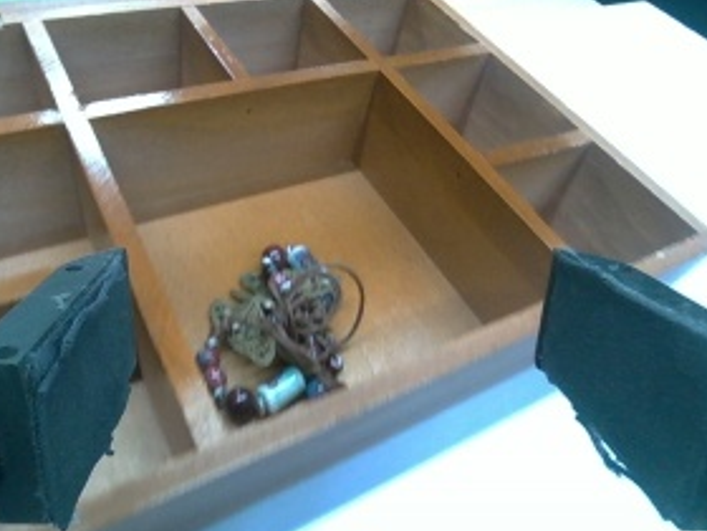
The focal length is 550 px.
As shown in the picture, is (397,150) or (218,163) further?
(397,150)

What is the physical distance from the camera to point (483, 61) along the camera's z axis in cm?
26.4

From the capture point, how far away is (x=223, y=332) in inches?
7.39

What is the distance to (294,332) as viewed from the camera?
0.183 metres

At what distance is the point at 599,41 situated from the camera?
425 millimetres

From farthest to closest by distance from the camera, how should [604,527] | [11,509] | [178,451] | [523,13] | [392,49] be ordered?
[523,13]
[392,49]
[604,527]
[178,451]
[11,509]

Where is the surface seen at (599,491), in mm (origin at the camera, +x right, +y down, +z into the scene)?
(82, 77, 196)

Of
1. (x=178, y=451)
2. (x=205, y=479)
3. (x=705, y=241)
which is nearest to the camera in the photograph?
(x=205, y=479)

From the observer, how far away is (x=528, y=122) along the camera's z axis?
256 millimetres

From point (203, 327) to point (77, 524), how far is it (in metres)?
0.096

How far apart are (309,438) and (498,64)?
201 millimetres

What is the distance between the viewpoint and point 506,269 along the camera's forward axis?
0.678 feet

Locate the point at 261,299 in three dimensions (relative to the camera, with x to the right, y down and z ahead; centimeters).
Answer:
(-3.4, 1.2, 19.5)

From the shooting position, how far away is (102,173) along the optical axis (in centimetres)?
15.9

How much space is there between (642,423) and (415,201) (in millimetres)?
164

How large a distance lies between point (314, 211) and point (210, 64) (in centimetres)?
7.4

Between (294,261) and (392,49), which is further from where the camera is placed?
(392,49)

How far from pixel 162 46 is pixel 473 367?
0.190 metres

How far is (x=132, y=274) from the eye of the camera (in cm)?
14.0

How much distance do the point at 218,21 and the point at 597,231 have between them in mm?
188

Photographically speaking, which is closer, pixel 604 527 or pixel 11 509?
pixel 11 509

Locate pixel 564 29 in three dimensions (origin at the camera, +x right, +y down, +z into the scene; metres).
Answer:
(0.153, -0.174, 0.428)

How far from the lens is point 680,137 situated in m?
0.365
